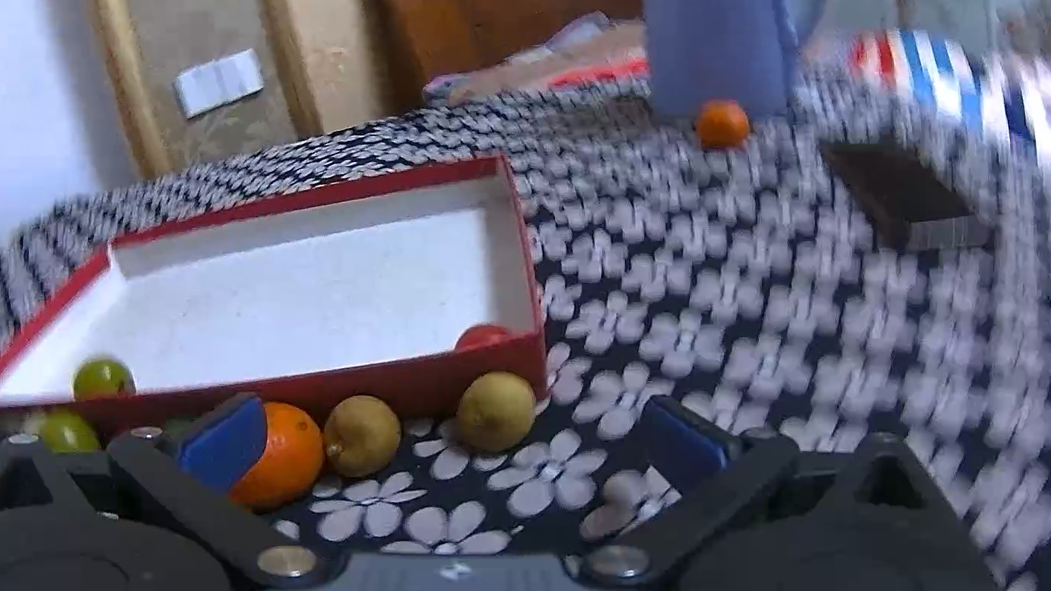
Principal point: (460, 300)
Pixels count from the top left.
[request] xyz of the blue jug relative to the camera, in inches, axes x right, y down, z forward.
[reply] 9.5, -7.7, 16.9
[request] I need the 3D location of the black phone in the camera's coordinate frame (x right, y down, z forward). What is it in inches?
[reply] 10.4, -1.2, 9.7
